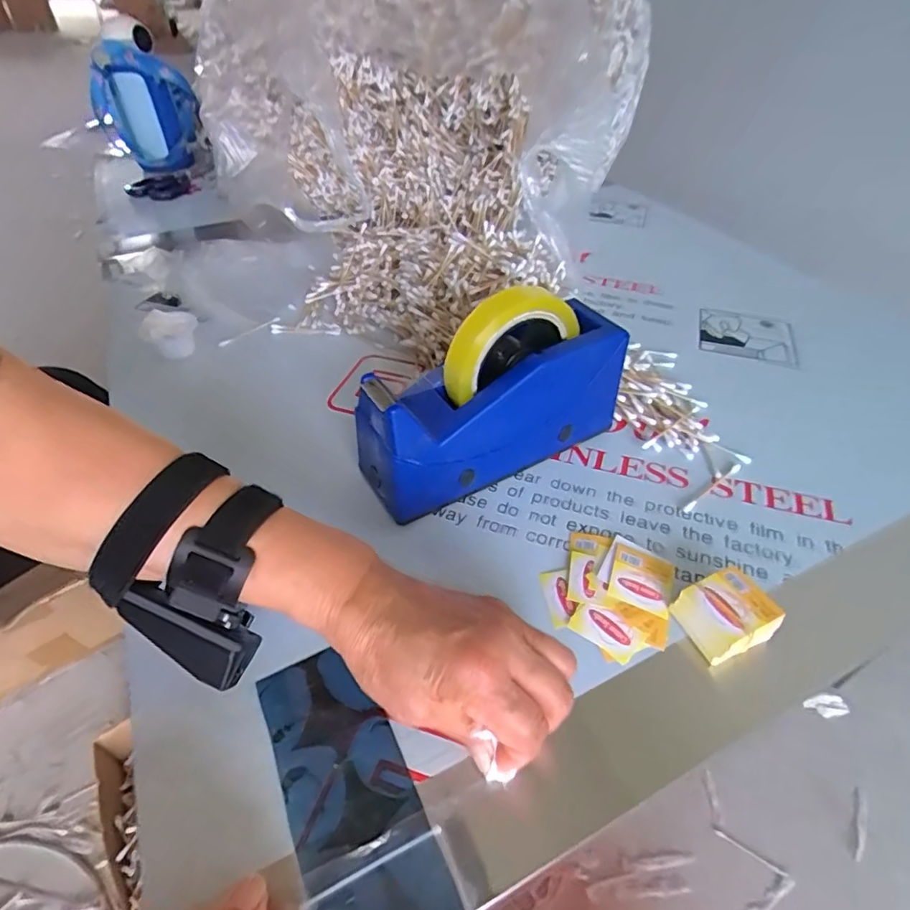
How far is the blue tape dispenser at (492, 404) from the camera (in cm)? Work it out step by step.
Opposite edges: (357, 459), (627, 333)
True size: about 21.9 cm
Apparent size = sqrt((627 - 357)^2 + (459 - 333)^2) = 298 px
Focal length: about 540 px
Depth = focal length * true size / apparent size = 540 * 21.9 / 298 = 39.7 cm
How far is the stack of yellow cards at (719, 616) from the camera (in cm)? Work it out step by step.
Opposite edges: (690, 640), (760, 588)
True size: about 5.3 cm
Apparent size = sqrt((760 - 690)^2 + (640 - 588)^2) = 87 px
Depth = focal length * true size / apparent size = 540 * 5.3 / 87 = 32.9 cm
